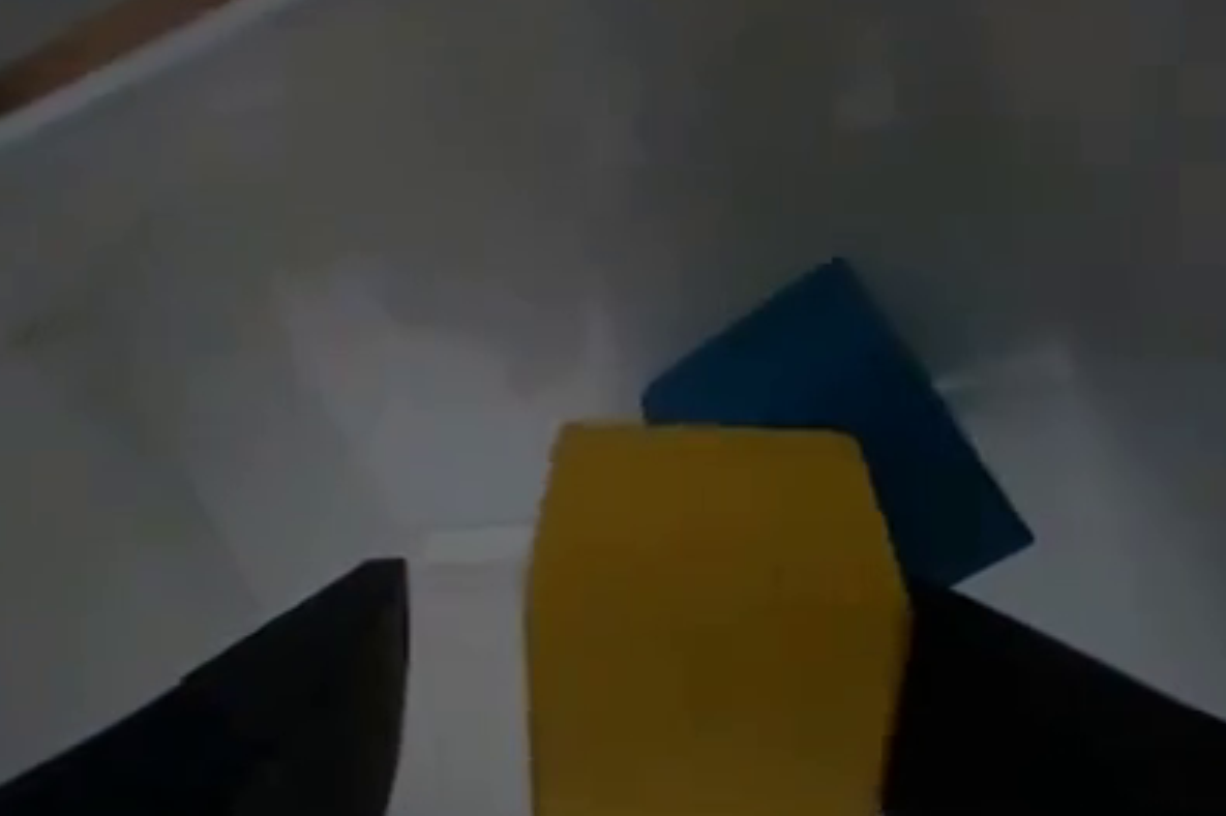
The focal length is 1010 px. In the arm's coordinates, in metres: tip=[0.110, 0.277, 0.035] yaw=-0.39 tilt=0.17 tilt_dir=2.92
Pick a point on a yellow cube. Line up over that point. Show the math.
Yellow cube: at (709, 643)
Where the gripper would land: (633, 608)
Offset right in the picture ≈ 0.008 m
Offset up in the picture ≈ 0.012 m (measured parallel to the ground, though from here the point appears below the landing spot)
Picture right, in the arm's axes = (cos(yaw), sin(yaw)) = (cos(-0.39), sin(-0.39)) = (0.925, -0.380)
Picture up, in the arm's axes = (-sin(yaw), cos(yaw)) = (0.380, 0.925)
Move = offset right * picture right + offset up * picture up = 0.008 * (0.925, -0.380) + 0.012 * (0.380, 0.925) = (0.012, 0.008) m
Target = tip + move = (0.110, 0.277) + (0.012, 0.008) = (0.122, 0.285) m
Distance to move = sqrt(0.012^2 + 0.008^2) = 0.014 m
Already lined up (within 0.02 m)? 0.014 < 0.02, so yes
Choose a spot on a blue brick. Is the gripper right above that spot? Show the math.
Blue brick: at (879, 401)
Where the gripper would land: (633, 608)
Offset right in the picture ≈ 0.026 m
Offset up in the picture ≈ 0.021 m
Picture right, in the arm's axes = (cos(yaw), sin(yaw)) = (cos(-0.39), sin(-0.39)) = (0.925, -0.380)
Picture up, in the arm's axes = (-sin(yaw), cos(yaw)) = (0.380, 0.925)
Move = offset right * picture right + offset up * picture up = 0.026 * (0.925, -0.380) + 0.021 * (0.380, 0.925) = (0.032, 0.010) m
Target = tip + move = (0.110, 0.277) + (0.032, 0.010) = (0.142, 0.287) m
Distance to move = sqrt(0.032^2 + 0.010^2) = 0.034 m
Lined up (within 0.02 m)? 0.034 >= 0.02, so no
